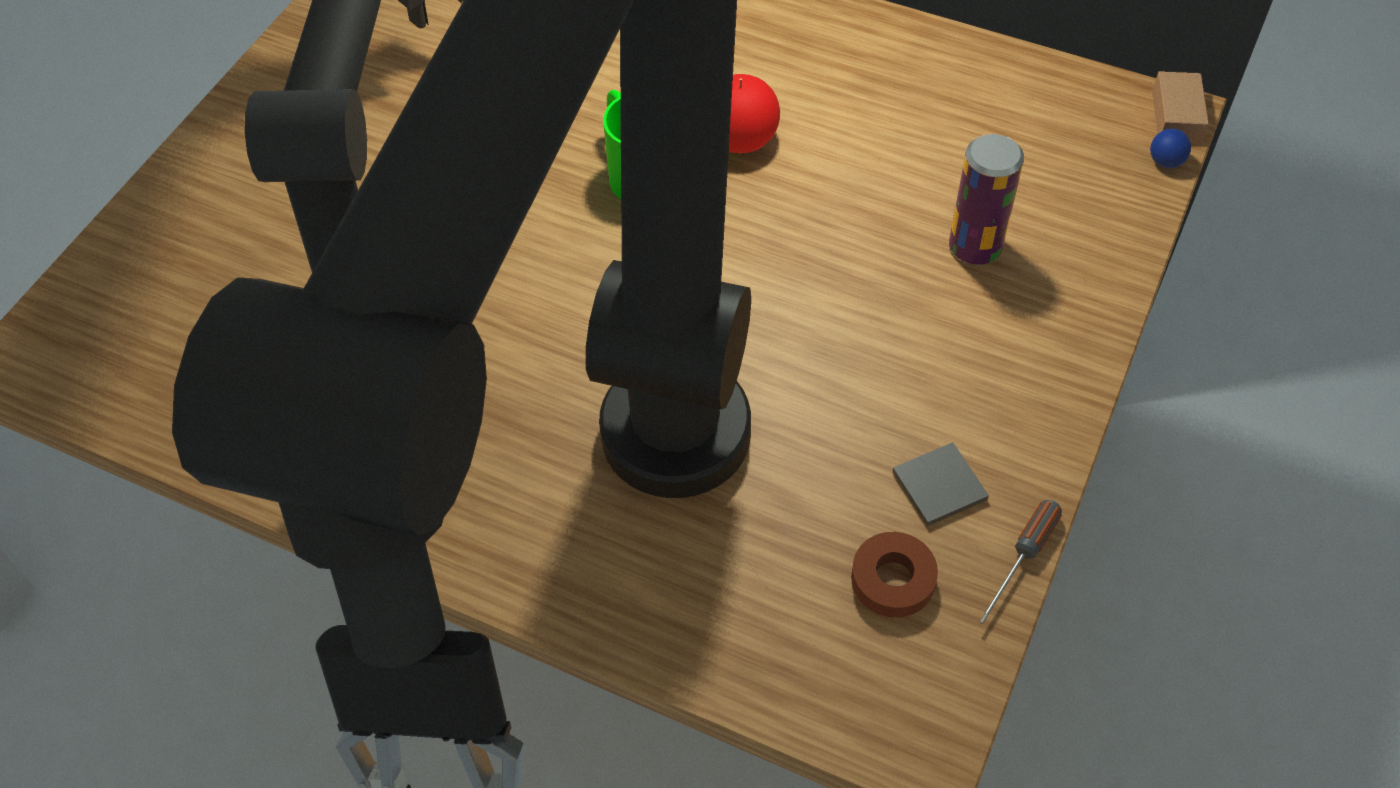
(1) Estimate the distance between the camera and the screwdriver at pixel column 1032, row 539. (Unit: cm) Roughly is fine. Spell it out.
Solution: One hundred twenty-one centimetres.
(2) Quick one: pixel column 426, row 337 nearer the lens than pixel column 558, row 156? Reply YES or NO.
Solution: YES.
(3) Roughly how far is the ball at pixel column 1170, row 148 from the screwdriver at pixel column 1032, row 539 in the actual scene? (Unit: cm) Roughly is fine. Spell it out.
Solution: Forty-eight centimetres.
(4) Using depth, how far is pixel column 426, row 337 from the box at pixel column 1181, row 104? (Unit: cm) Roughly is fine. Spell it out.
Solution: One hundred seven centimetres.
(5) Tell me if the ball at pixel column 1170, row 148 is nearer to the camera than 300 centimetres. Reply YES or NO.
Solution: YES.
